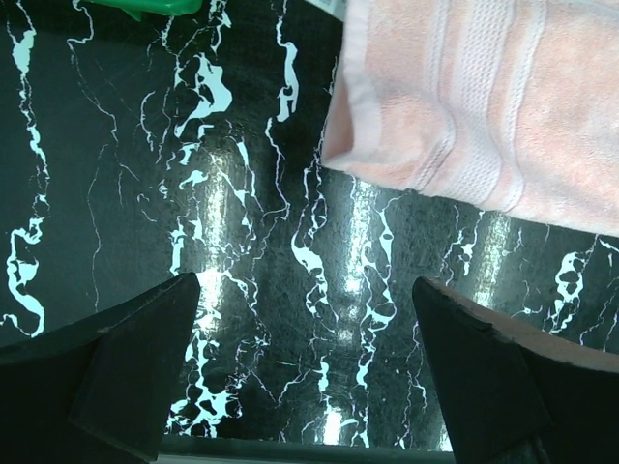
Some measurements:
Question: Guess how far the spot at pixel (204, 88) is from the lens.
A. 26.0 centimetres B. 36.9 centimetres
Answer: A

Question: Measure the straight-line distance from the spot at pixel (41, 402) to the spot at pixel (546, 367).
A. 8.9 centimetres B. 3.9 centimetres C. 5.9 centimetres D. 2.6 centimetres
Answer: A

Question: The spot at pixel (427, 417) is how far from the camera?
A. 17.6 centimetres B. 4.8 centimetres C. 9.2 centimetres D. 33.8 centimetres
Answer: D

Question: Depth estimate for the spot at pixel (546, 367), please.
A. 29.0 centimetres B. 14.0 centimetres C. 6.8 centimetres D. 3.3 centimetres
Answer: C

